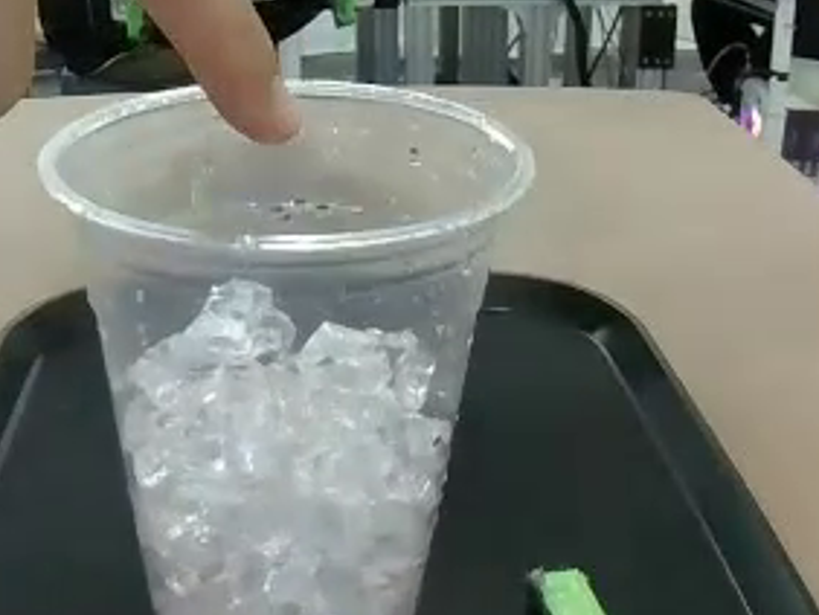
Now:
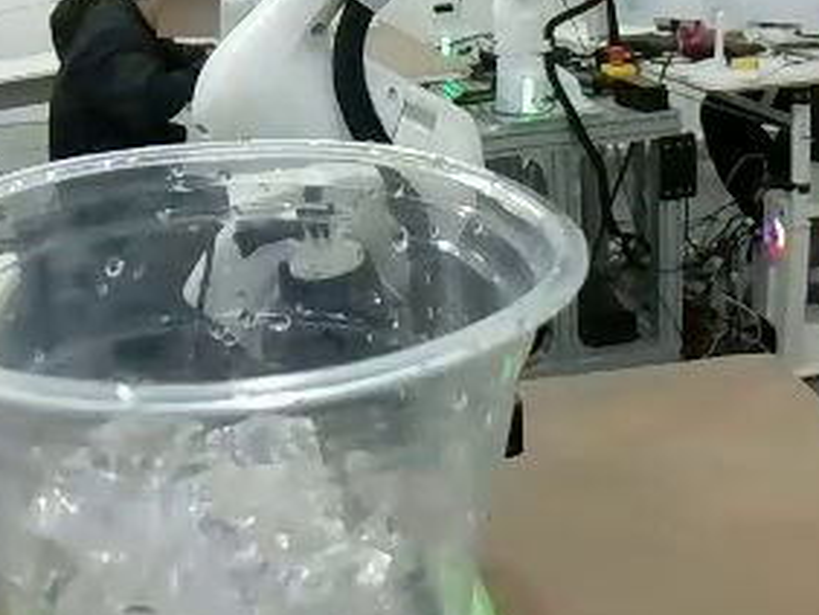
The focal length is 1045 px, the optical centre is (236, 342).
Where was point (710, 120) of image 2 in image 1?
[699, 11]
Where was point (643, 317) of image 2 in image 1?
hidden
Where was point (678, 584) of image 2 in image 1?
[564, 210]
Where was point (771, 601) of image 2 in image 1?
[656, 229]
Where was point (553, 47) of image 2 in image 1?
out of view
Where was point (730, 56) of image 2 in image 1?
out of view
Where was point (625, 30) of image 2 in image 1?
out of view
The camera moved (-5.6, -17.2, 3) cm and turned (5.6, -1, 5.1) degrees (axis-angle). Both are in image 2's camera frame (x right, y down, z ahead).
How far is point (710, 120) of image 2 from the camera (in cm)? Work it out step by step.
Match in image 1: (699, 11)
Lens distortion: too large to triangulate
Depth ≈ 261.7 cm
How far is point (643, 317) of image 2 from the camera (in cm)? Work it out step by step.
Match in image 1: hidden, so can't triangulate
Depth ≈ 254.2 cm
